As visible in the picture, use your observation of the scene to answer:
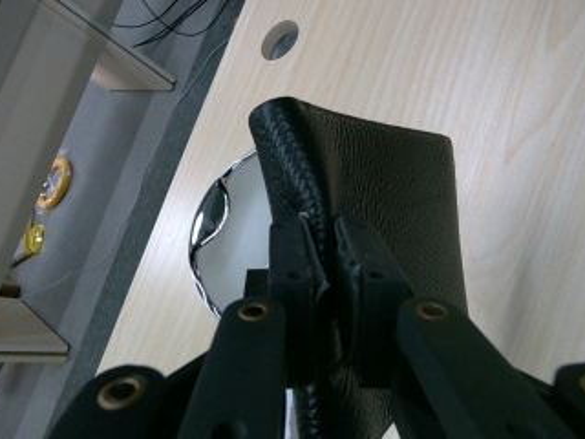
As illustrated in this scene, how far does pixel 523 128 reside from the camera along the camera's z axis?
0.27 m

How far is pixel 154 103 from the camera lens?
174.6 centimetres

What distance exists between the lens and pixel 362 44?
36.7 centimetres

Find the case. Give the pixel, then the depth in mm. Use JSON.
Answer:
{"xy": [373, 192], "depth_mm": 141}

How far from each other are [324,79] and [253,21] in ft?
0.51

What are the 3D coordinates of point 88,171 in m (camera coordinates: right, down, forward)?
(-0.990, -0.235, 1.905)

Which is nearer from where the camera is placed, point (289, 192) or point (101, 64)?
point (289, 192)

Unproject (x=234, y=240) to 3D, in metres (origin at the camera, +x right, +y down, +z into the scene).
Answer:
(-0.035, 0.013, 0.239)

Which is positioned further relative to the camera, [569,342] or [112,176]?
[112,176]

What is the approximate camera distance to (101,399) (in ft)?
0.18

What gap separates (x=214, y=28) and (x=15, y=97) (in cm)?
80.7

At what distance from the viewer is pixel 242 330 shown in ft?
0.22

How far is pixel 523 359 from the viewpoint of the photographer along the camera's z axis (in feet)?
0.76

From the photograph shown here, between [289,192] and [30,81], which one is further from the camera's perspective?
[30,81]

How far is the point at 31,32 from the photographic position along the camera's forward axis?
1199mm

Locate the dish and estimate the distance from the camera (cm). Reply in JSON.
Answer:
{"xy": [222, 240], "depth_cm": 23.7}

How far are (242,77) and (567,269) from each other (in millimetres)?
360

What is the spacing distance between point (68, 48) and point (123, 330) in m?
1.24

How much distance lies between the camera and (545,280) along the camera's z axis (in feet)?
0.78
